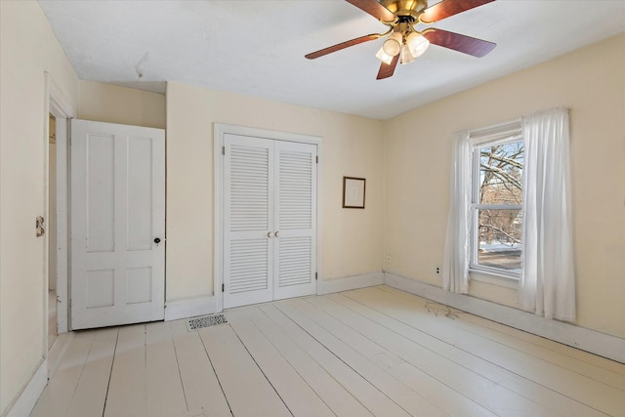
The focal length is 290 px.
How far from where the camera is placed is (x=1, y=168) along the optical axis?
4.95 ft

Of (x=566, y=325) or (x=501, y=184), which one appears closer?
(x=566, y=325)

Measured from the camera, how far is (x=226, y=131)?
3.46 m

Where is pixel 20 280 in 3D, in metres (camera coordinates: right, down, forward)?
(-1.71, 0.42, 1.71)

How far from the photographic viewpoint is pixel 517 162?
3.11m

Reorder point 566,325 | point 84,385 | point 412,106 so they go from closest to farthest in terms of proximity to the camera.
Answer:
point 84,385 < point 566,325 < point 412,106

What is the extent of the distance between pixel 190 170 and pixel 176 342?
177 centimetres

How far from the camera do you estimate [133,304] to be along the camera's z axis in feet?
9.93

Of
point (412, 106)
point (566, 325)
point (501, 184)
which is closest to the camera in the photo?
point (566, 325)

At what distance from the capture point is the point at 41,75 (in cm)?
203

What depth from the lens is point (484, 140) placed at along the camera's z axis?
325cm

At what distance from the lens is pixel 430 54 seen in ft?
8.64

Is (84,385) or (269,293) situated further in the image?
(269,293)

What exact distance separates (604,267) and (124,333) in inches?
170

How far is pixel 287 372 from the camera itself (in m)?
2.19

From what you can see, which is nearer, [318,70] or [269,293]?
[318,70]

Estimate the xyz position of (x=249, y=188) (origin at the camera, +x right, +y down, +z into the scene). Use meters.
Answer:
(-0.78, -0.24, 3.61)

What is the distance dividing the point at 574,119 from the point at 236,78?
3216 mm

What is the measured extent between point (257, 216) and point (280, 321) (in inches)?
50.6

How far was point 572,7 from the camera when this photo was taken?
1984mm

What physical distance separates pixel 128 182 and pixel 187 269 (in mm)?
1104

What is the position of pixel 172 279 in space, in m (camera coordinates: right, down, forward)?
(-1.54, 0.78, 3.20)

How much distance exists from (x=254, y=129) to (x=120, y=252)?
78.7 inches
